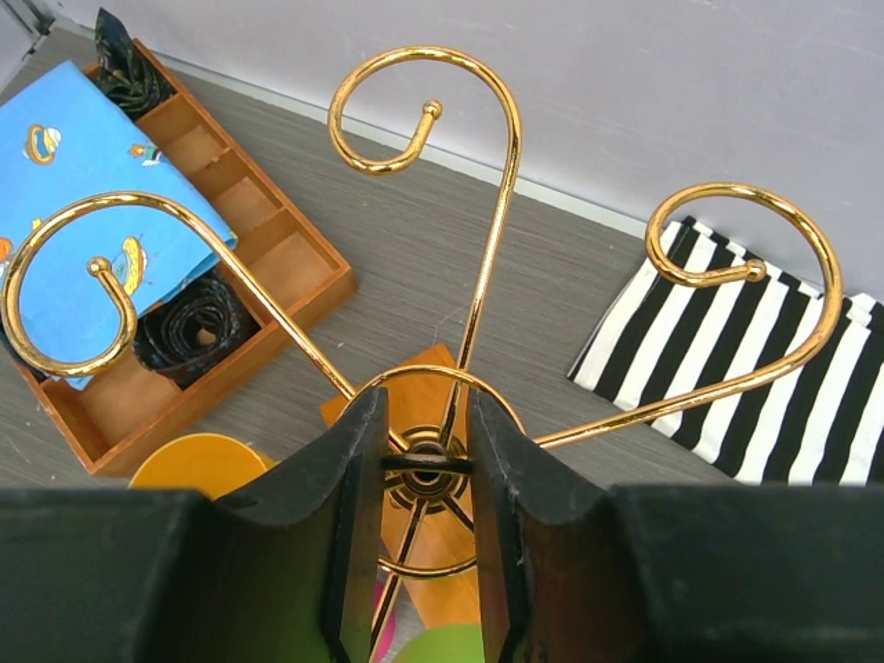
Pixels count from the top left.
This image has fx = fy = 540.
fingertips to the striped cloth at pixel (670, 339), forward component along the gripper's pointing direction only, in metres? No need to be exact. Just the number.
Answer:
0.23
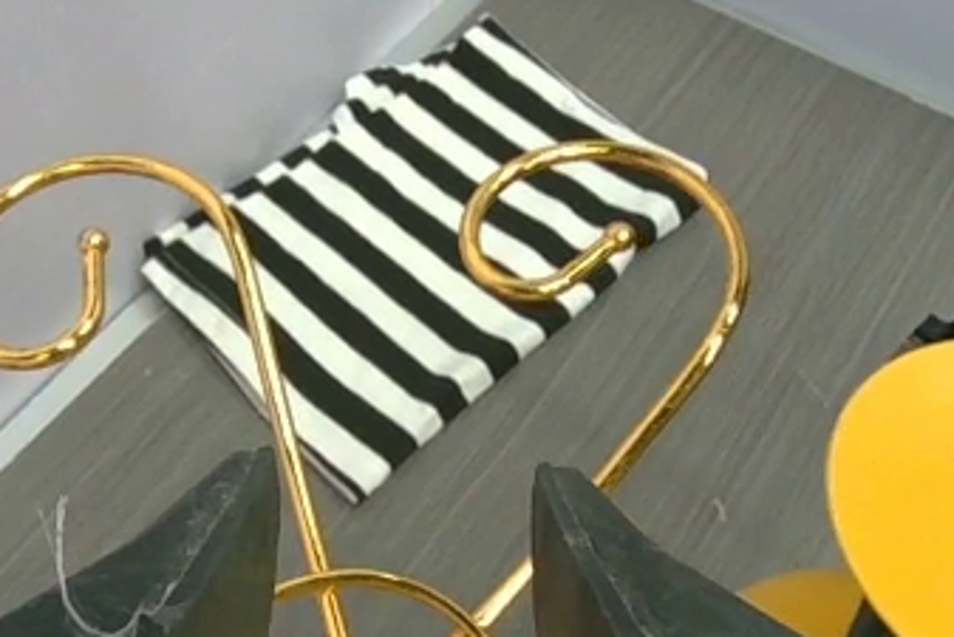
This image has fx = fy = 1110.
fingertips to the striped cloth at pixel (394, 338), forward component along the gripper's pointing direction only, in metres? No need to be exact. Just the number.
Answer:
0.30
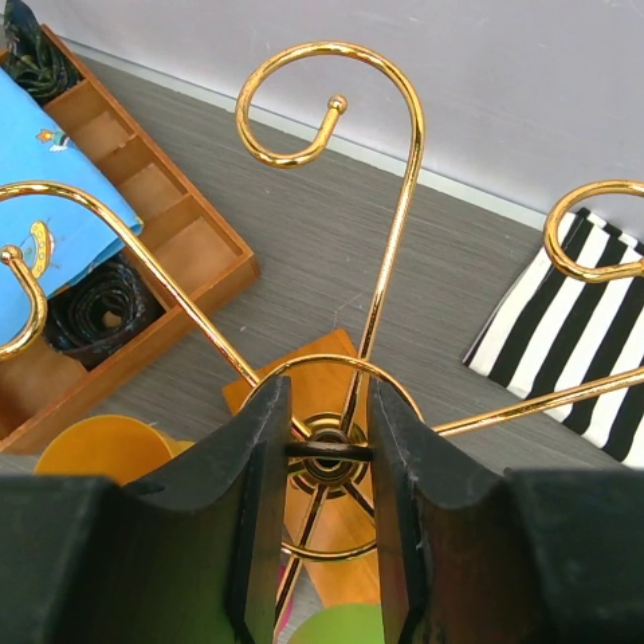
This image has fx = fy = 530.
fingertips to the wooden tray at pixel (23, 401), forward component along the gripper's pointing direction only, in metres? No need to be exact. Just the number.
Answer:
0.17
